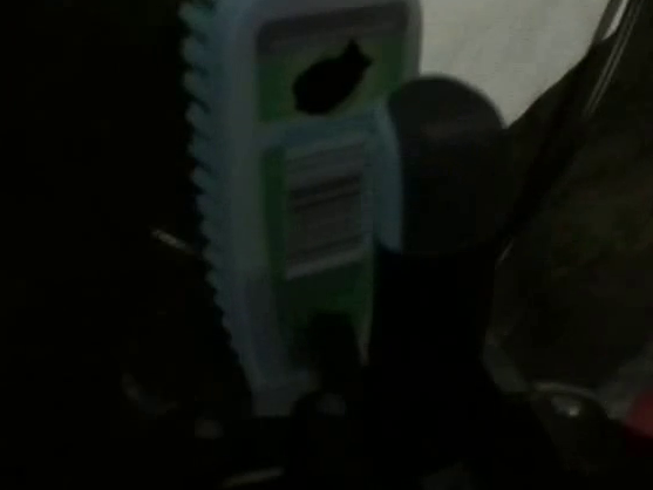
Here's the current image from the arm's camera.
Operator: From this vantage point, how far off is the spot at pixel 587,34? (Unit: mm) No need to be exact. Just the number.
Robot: 375
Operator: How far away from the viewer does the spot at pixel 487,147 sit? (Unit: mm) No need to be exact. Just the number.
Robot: 125
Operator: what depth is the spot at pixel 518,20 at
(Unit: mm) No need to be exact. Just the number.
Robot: 339
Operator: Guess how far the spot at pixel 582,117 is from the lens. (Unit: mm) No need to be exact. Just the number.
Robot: 395
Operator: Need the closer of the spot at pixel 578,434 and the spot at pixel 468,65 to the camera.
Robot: spot at pixel 578,434
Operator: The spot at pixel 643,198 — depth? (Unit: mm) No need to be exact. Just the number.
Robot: 464
